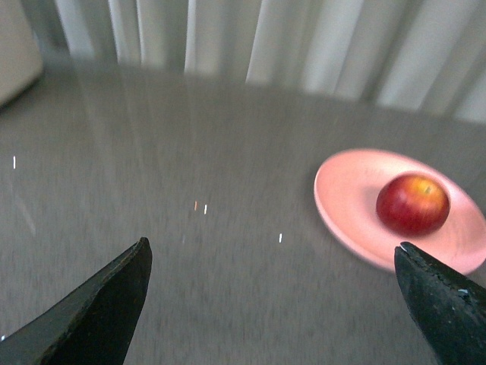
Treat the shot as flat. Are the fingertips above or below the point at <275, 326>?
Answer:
In the shot, the fingertips are above the point at <275, 326>.
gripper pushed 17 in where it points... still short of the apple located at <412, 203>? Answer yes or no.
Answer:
No.
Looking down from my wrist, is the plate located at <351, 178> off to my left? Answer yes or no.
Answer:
No.
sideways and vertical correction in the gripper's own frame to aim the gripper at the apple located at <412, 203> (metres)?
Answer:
Move the gripper 0.190 m to the right and 0.123 m down.
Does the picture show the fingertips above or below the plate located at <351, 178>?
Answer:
In the picture, the fingertips are below the plate located at <351, 178>.
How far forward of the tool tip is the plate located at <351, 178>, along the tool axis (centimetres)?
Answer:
Approximately 33.3 cm.
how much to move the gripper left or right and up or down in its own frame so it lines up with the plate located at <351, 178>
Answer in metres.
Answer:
Aligning the claw with the plate located at <351, 178> in the tool frame takes 0.161 m to the right and 0.153 m down.
